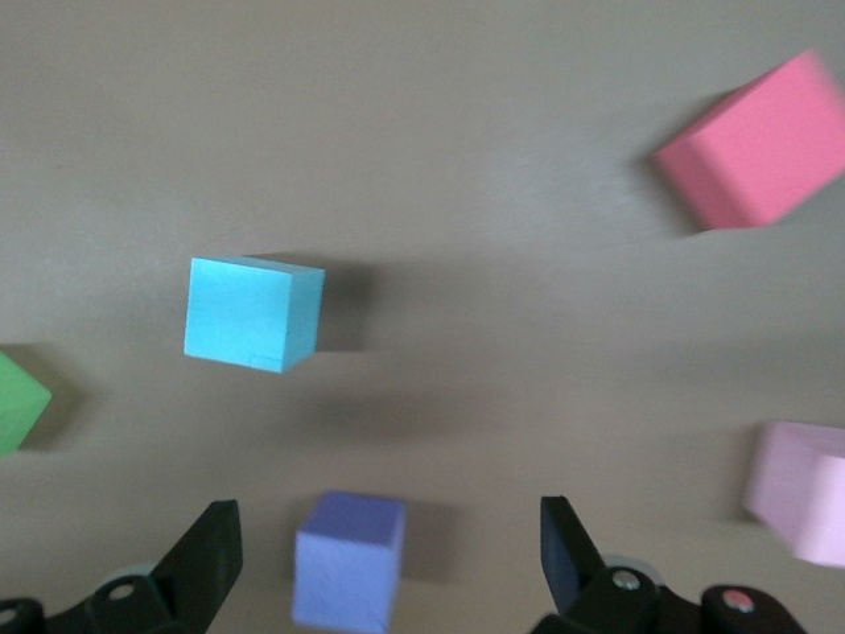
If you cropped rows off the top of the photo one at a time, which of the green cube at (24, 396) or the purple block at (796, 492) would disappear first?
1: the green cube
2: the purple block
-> 1
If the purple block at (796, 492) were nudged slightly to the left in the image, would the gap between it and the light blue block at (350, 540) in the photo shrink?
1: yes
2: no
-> 1
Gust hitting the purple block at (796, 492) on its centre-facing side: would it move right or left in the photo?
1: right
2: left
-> 1
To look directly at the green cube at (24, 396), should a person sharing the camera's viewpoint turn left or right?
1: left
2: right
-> 1
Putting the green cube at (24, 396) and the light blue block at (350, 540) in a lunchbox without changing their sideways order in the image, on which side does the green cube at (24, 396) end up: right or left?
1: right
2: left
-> 2
